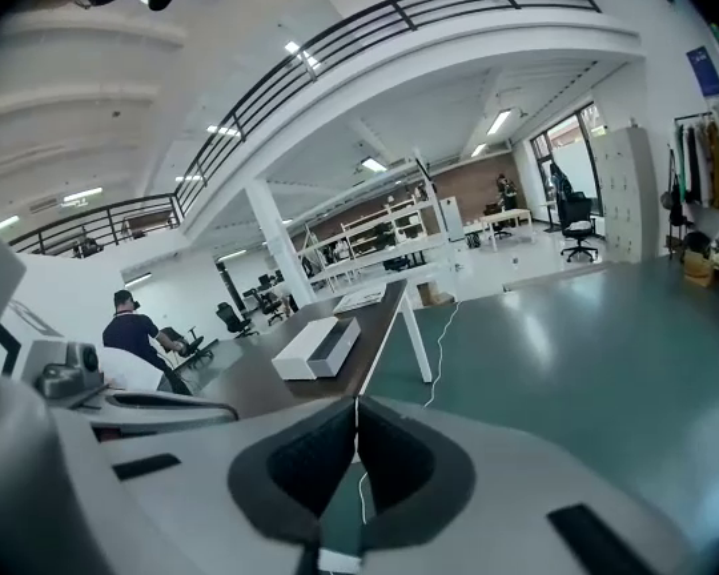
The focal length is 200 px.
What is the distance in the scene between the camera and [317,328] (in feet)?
2.399

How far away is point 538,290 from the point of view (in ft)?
6.062

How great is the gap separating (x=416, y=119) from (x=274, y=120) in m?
2.295

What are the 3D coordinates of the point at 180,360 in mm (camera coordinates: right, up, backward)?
(-3964, -1561, -3354)

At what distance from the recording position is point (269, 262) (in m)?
5.598

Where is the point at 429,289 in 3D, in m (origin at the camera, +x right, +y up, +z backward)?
(0.882, -0.021, -2.451)

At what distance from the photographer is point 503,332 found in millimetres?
1479

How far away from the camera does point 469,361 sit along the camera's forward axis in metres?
1.341

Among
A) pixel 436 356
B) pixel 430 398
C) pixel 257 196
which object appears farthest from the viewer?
pixel 257 196

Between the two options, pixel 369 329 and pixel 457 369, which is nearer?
pixel 369 329

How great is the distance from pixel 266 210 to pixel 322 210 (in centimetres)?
79.7

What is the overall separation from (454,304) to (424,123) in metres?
3.229

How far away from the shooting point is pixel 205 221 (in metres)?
3.102

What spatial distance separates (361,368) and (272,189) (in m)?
3.983

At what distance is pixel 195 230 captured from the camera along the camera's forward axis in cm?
331.7

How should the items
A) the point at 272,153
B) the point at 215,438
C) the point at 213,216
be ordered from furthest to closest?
the point at 213,216
the point at 272,153
the point at 215,438

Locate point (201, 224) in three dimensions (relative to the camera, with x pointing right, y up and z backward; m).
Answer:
(-3.008, 1.249, -3.167)

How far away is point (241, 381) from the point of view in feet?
2.280

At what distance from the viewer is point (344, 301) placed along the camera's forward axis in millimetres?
1118

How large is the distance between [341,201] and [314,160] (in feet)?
4.689

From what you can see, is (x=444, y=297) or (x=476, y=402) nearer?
(x=476, y=402)

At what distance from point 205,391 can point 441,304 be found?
7.897ft

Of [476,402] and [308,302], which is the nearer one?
[476,402]
